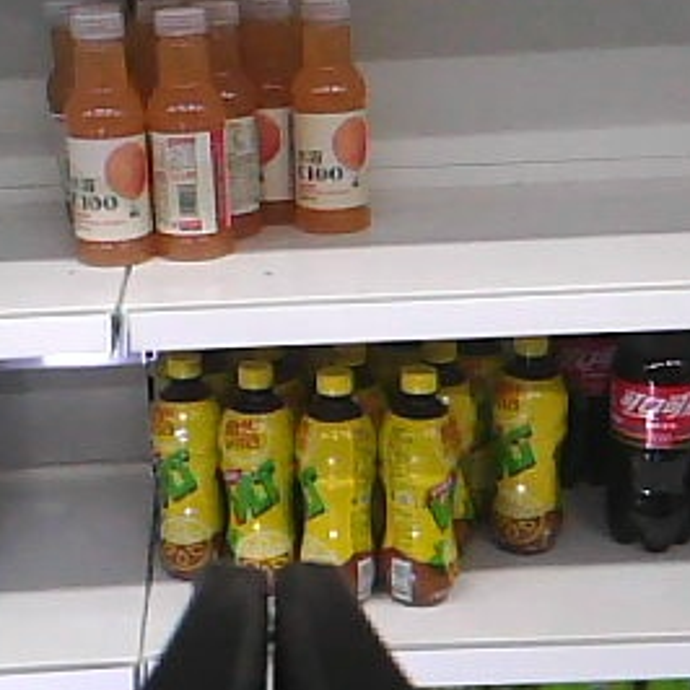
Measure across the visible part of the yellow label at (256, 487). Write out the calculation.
Physical size ≈ 4.8 cm
Endpoints: (227, 488), (292, 487)
Size in the image = √((292 − 227)² + (488 − 487)²) = 65 px
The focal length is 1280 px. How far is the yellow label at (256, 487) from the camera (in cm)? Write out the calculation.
Distance from the camera = focal length × physical size / size in the image = 1280 × 4.8 / 65 = 94.5 cm
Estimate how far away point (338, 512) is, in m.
1.056
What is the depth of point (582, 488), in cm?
124.2
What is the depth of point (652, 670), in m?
1.027
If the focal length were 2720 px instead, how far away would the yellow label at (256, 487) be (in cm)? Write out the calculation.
Distance from the camera = focal length × physical size / size in the image = 2720 × 4.8 / 65 = 200.9 cm
